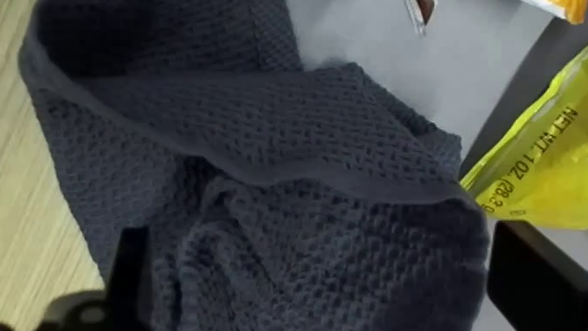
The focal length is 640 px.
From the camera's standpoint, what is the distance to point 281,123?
206 mm

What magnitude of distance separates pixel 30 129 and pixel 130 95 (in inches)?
2.67

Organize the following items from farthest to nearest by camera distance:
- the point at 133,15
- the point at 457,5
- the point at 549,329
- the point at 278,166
the point at 457,5 → the point at 133,15 → the point at 278,166 → the point at 549,329

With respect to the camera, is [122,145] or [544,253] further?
[122,145]

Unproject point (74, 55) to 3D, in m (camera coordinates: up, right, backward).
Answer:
(0.038, -0.075, -0.209)

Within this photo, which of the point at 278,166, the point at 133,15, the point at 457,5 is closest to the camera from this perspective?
the point at 278,166

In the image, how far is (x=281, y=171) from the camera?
0.195 m

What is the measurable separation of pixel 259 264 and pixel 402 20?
0.396 ft

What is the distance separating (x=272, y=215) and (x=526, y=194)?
129 millimetres

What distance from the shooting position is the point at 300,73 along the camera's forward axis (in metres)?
0.231

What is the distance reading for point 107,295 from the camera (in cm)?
12.0

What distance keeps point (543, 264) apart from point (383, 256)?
0.067 meters

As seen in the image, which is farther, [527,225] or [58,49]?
[58,49]

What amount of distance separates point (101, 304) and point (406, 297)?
11.9cm

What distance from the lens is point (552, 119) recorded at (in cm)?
27.6

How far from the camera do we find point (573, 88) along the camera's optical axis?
27.5 cm

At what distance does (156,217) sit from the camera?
218mm

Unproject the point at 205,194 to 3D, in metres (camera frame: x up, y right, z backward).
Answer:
(-0.010, -0.030, -0.215)

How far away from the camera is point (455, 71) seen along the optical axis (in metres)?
0.281

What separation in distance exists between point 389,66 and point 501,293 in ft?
0.432

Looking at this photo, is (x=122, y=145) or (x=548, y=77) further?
(x=548, y=77)

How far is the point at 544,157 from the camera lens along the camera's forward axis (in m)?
0.276

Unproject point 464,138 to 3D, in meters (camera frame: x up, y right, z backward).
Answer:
(0.012, 0.073, -0.293)
